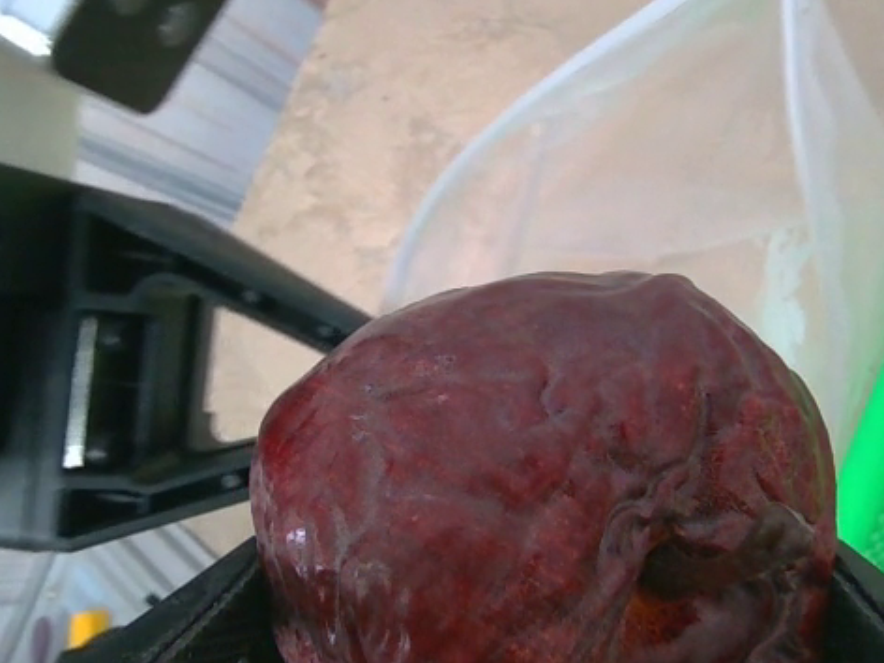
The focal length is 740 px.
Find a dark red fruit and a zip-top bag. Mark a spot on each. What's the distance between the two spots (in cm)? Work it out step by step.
Dark red fruit: pixel (545, 530), depth ≈ 7.5 cm
Zip-top bag: pixel (686, 165), depth ≈ 43.6 cm
Difference across the image ≈ 14.8 cm
Depth difference = 43.6 - 7.5 = 36.1 cm
Straight-line distance = sqrt(difference across the image^2 + depth difference^2) = sqrt(14.8^2 + 36.1^2) = 39.0 cm
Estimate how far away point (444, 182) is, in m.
0.53
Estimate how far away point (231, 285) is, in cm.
14.2
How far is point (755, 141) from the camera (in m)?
0.42
